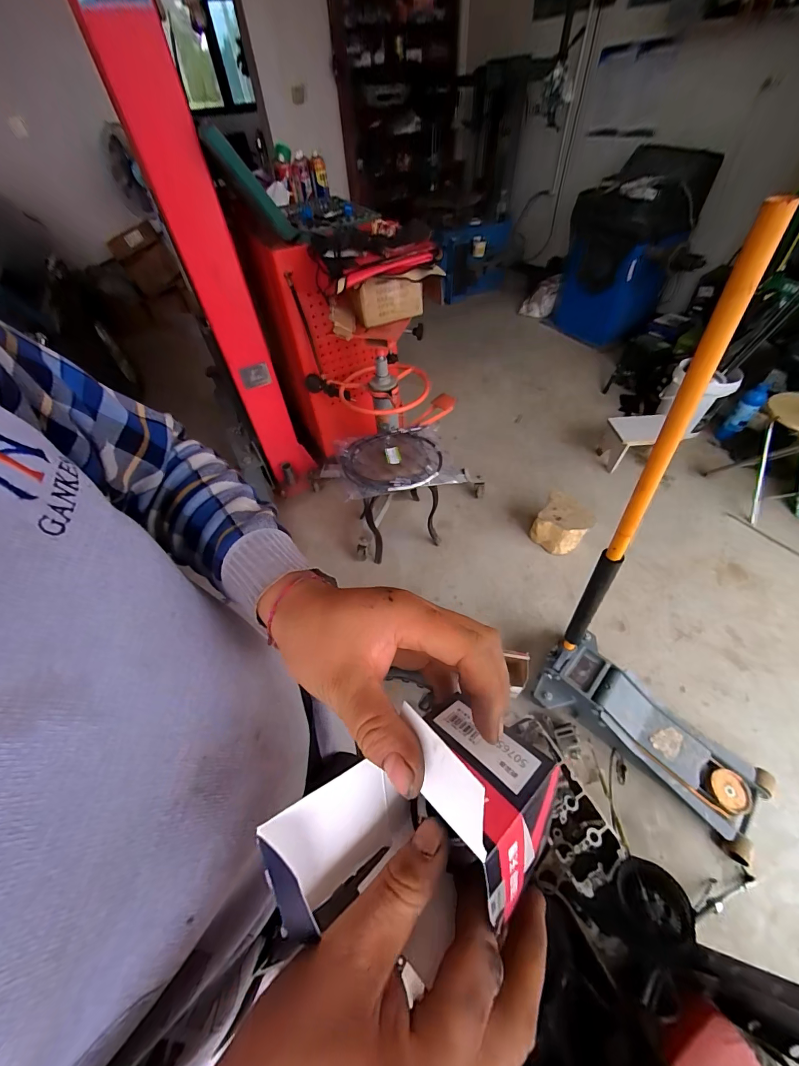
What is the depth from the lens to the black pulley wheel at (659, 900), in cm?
86.7
